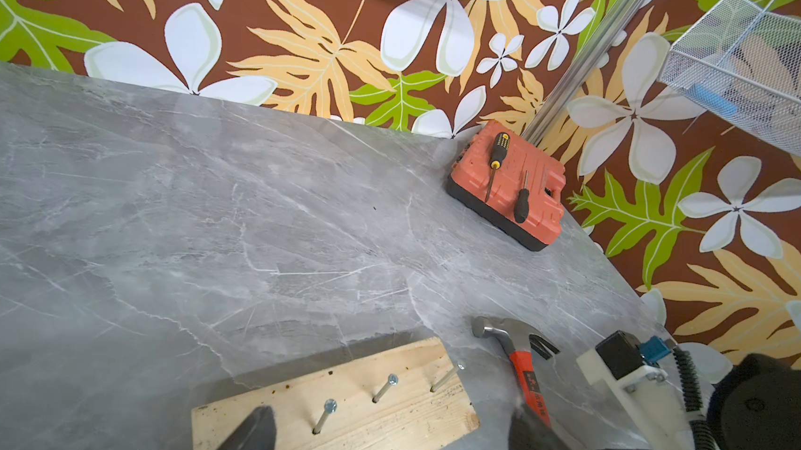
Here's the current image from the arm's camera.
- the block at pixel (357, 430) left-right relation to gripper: Left.
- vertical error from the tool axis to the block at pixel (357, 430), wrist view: Down by 5 inches.
